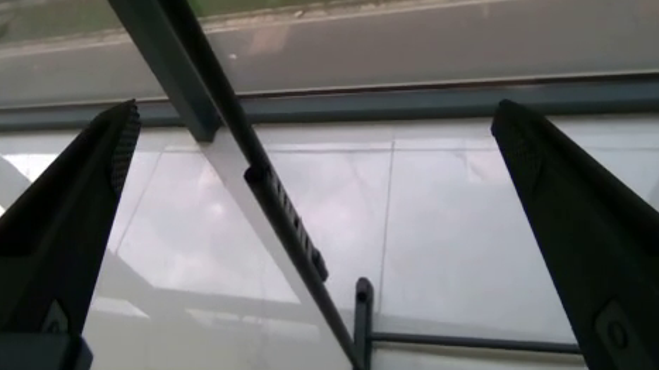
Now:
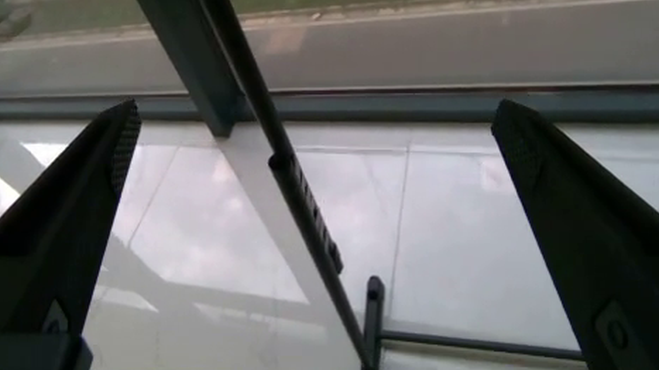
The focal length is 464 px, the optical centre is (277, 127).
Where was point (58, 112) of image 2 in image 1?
[39, 122]
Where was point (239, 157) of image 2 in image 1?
[222, 161]
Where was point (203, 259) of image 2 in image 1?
[192, 264]
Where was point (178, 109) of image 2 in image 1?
[160, 115]
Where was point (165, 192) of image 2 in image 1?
[151, 198]
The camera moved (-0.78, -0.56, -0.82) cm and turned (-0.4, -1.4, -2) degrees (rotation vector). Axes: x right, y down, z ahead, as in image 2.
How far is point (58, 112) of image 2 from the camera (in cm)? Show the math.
Same point in image 1: (39, 122)
Lens distortion: small
Corrected for the turn = (39, 122) rotated by (0.4, 1.4, 2) degrees = (53, 111)
Shift in x = 53 - 58 = -5 px, too small to triangulate
Depth ≈ 126.4 cm
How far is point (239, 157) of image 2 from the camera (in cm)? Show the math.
Same point in image 1: (222, 161)
Lens distortion: small
Corrected for the turn = (222, 161) rotated by (0.4, 1.4, 2) degrees = (232, 156)
Shift in x = 232 - 239 = -7 px, too small to triangulate
Depth ≈ 105.0 cm
